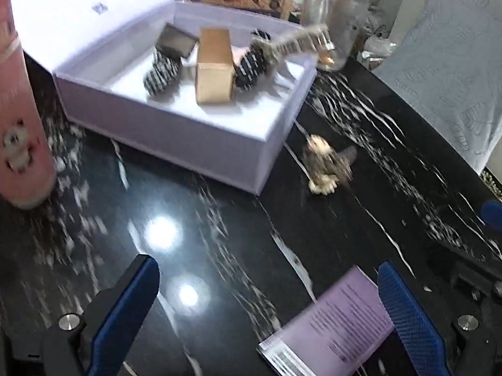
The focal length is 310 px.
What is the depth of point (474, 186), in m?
0.295
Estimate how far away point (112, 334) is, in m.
0.070
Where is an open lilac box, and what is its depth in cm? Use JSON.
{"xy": [187, 129], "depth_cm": 22.3}
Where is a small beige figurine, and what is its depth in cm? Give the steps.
Position in the image: (324, 169)
Endpoints: (318, 195), (331, 145)
Span in the image = √((331 − 318)² + (195 − 145)²) = 52 px
Actual span ≈ 4.3 cm
Distance from the camera = focal length × actual span / span in the image = 310 × 4.3 / 52 = 25.6 cm
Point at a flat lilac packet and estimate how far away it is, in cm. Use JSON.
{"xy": [328, 332], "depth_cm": 16.9}
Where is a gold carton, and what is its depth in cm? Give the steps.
Position in the image: (213, 66)
Endpoints: (195, 66), (233, 66)
Span in the image = 233 − 195 = 38 px
Actual span ≈ 3.6 cm
Distance from the camera = focal length × actual span / span in the image = 310 × 3.6 / 38 = 29.4 cm
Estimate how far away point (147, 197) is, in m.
0.232
